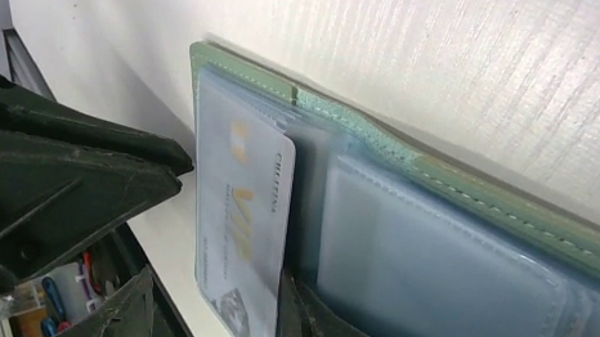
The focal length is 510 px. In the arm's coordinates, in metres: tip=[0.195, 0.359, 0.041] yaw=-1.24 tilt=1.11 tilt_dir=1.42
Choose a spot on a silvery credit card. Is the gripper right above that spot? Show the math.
Silvery credit card: pixel (246, 160)
Going straight down, the gripper lands at: (261, 272)
Gap right in the image: about -0.008 m
Gap up in the image: about 0.035 m
Image right, in the arm's axes = (cos(yaw), sin(yaw)) = (cos(-1.24), sin(-1.24)) = (0.325, -0.946)
Image up, in the arm's axes = (-sin(yaw), cos(yaw)) = (0.946, 0.325)
Move = gap right * image right + gap up * image up = -0.008 * (0.325, -0.946) + 0.035 * (0.946, 0.325) = (0.031, 0.019) m
Target = tip + move = (0.195, 0.359) + (0.031, 0.019) = (0.226, 0.378) m
Length of the move = sqrt(0.031^2 + 0.019^2) = 0.036 m
Lined up (within 0.02 m)? 0.036 >= 0.02, so no
